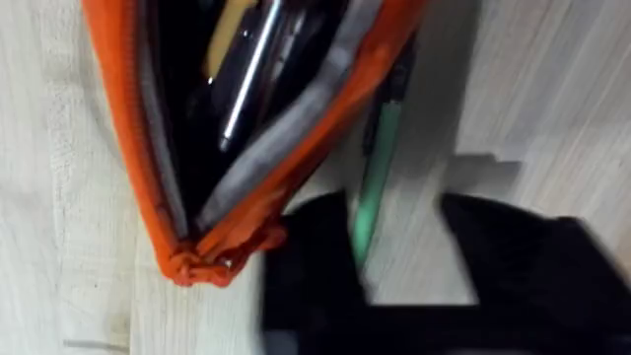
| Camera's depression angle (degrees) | 66 deg |
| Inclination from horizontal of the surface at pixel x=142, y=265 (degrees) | 0 deg |
